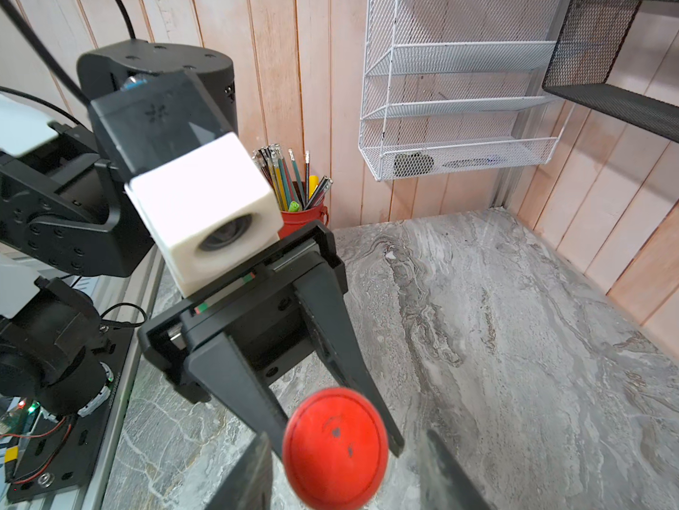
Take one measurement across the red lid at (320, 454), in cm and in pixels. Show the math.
True span: about 3.2 cm
Edges: (283, 462), (386, 440)
Span in the image = sqrt((386 - 283)^2 + (462 - 440)^2) = 105 px
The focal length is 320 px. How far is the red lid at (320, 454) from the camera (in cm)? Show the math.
Distance from the camera = focal length * true span / span in the image = 320 * 3.2 / 105 = 9.8 cm
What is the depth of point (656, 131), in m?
0.331
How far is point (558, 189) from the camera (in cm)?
62.7
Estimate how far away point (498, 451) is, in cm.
35.2
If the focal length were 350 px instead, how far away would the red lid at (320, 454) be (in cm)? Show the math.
Distance from the camera = focal length * true span / span in the image = 350 * 3.2 / 105 = 10.7 cm
